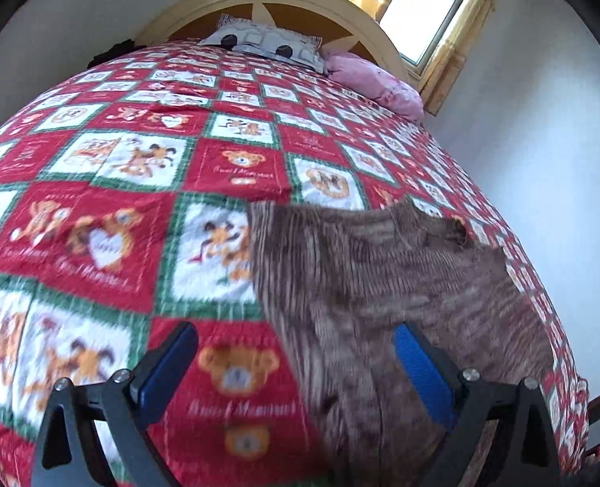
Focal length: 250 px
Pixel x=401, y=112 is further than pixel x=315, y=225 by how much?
Close to 894 mm.
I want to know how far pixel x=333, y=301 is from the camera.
Depth: 137 mm.
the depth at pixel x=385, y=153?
443 mm, roughly.
